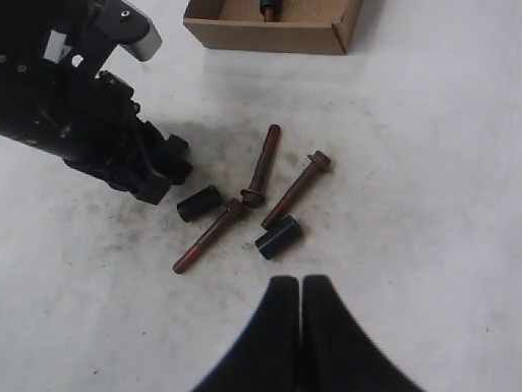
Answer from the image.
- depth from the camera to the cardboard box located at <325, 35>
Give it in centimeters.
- Approx. 41.8 centimeters.
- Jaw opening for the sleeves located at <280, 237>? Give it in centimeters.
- Approx. 1.8 centimeters.
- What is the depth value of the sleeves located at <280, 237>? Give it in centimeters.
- Approx. 37.4 centimeters.
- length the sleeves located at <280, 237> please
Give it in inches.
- Approx. 1.4 inches.
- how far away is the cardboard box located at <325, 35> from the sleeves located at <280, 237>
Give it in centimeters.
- Approx. 17.4 centimeters.
